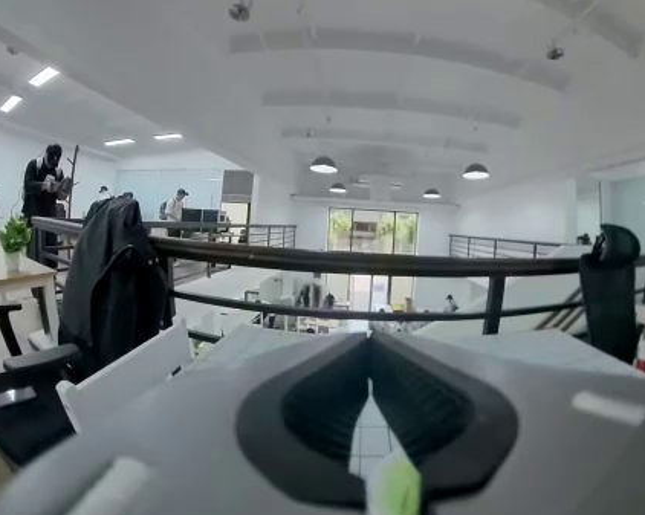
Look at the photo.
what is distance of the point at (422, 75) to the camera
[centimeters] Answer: Its depth is about 262.4cm.
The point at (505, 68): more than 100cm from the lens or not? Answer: yes
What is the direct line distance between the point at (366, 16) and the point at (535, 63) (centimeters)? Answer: It comes to 248.0cm.
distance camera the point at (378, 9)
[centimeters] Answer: The camera is 168.6cm from the point at (378, 9).
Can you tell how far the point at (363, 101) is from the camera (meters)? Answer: 3.490m or so.
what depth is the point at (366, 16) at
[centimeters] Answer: About 181.1cm from the camera.
